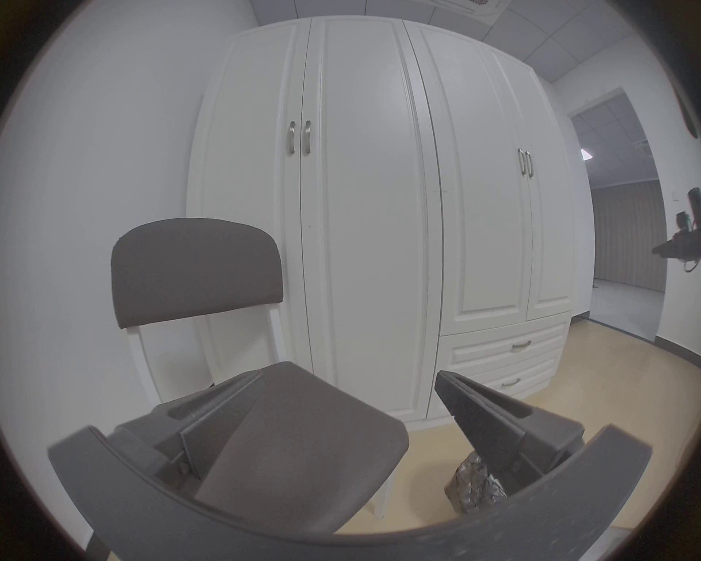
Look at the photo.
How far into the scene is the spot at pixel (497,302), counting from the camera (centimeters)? 53.9
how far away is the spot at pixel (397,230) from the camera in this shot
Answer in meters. 0.501
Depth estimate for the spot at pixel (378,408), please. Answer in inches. 23.1
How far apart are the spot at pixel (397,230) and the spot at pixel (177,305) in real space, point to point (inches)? 21.5
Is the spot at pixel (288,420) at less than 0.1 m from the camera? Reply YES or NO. NO
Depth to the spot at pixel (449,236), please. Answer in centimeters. 50.5
